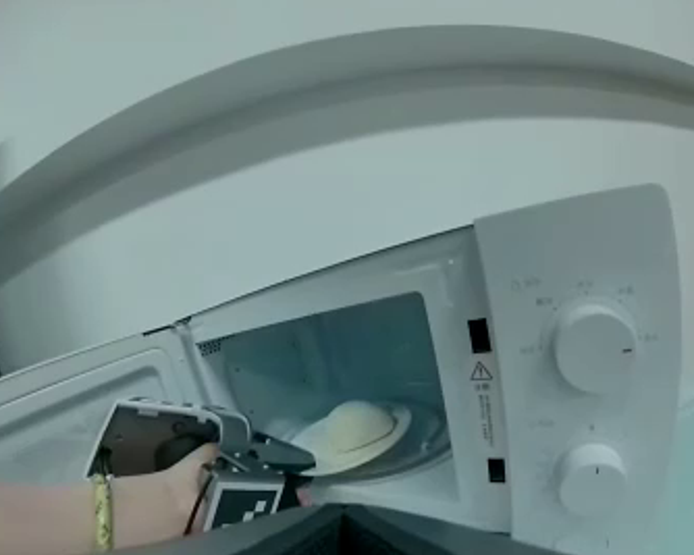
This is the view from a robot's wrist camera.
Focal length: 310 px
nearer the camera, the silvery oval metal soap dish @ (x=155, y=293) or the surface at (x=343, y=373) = Not in the image
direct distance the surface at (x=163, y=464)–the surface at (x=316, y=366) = 37 centimetres
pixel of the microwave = (x=578, y=360)
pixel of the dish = (x=348, y=427)
